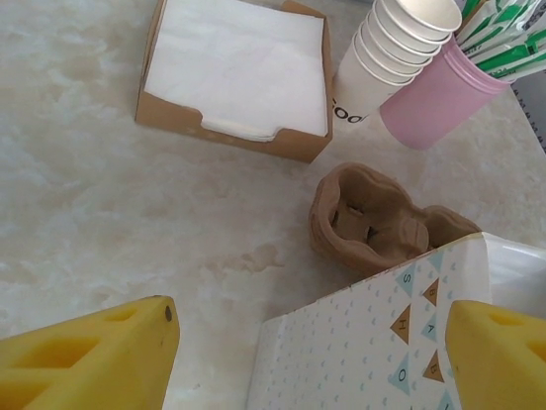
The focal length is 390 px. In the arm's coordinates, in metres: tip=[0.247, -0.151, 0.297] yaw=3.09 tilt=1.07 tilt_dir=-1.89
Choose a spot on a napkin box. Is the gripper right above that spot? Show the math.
Napkin box: at (159, 113)
Spot straight below the gripper: (157, 382)
Offset right in the image ≈ -0.051 m
Offset up in the image ≈ 0.238 m
Image right, in the arm's axes = (cos(yaw), sin(yaw)) = (cos(3.09), sin(3.09)) = (-0.999, 0.052)
Image up, in the arm's axes = (-sin(yaw), cos(yaw)) = (-0.052, -0.999)
Move = offset right × image right + offset up × image up = -0.051 × (-0.999, 0.052) + 0.238 × (-0.052, -0.999) = (0.039, -0.240) m
Target = tip + move = (0.247, -0.151) + (0.039, -0.240) = (0.286, -0.391) m
Distance to move = √(0.039² + (-0.240)²) = 0.243 m
Lined up (within 0.02 m)? 0.243 ≥ 0.02, so no
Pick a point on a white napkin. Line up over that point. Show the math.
White napkin: at (240, 62)
Spot straight below the gripper: (157, 382)
Offset right in the image ≈ 0.018 m
Offset up in the image ≈ 0.323 m
Image right, in the arm's axes = (cos(yaw), sin(yaw)) = (cos(3.09), sin(3.09)) = (-0.999, 0.052)
Image up, in the arm's axes = (-sin(yaw), cos(yaw)) = (-0.052, -0.999)
Move = offset right × image right + offset up × image up = 0.018 × (-0.999, 0.052) + 0.323 × (-0.052, -0.999) = (-0.035, -0.322) m
Target = tip + move = (0.247, -0.151) + (-0.035, -0.322) = (0.212, -0.473) m
Distance to move = √((-0.035)² + (-0.322)²) = 0.324 m
Lined up already (within 0.02 m)? 0.324 ≥ 0.02, so no
